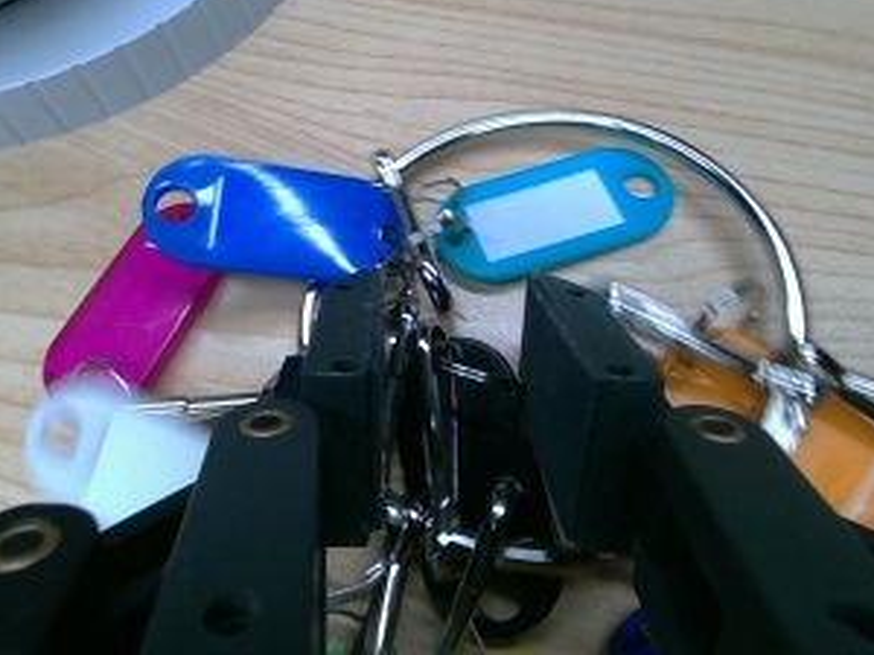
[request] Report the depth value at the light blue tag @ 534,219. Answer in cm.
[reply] 12.4 cm.
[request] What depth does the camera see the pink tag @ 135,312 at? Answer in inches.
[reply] 4.8 in or so.
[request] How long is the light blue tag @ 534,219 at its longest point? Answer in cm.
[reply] around 4.8 cm
